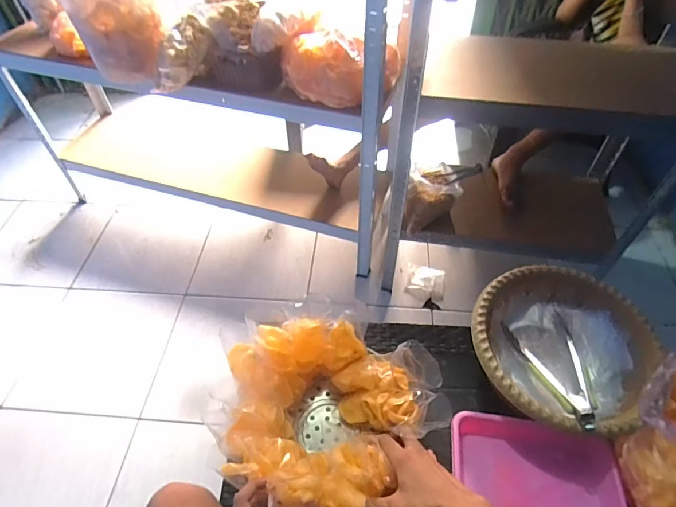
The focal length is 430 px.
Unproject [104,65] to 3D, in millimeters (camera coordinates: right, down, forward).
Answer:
(-605, -485, 1103)

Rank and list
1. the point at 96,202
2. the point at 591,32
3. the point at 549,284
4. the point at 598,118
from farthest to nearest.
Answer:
1. the point at 96,202
2. the point at 591,32
3. the point at 598,118
4. the point at 549,284

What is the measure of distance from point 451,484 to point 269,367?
294 mm

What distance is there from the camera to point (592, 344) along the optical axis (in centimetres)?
71.8

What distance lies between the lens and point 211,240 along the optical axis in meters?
1.587

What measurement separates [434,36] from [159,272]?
1.515 metres

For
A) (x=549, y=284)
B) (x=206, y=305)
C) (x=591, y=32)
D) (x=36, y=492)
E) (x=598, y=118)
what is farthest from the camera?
(x=591, y=32)

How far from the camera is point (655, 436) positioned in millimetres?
557

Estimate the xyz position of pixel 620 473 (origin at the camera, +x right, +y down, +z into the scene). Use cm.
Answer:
(38.6, 30.0, 58.2)

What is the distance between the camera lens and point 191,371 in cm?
124.6

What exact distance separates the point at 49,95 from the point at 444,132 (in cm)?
204.1

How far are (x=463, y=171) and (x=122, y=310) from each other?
1.157m

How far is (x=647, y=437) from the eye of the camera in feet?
1.842

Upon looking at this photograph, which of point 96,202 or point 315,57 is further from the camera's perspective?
point 96,202

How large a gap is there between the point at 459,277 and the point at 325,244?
49.2 centimetres

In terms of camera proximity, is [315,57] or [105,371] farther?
[105,371]

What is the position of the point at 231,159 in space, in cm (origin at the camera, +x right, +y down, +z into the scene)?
(-39.7, -35.1, 159.7)

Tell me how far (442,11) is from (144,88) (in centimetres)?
130.2

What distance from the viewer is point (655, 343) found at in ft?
2.143

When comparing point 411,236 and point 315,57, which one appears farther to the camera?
point 411,236

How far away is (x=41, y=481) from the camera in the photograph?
1076 millimetres

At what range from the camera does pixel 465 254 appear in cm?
154.1

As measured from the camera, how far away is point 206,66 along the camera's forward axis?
103.7 cm
